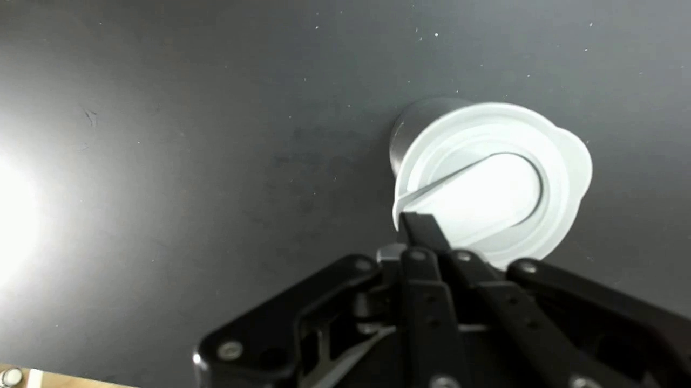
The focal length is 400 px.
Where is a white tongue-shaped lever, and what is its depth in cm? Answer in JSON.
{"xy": [488, 197], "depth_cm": 18.6}
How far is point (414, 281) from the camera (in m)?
0.107
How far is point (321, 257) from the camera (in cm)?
47.1
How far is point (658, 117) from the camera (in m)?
0.396
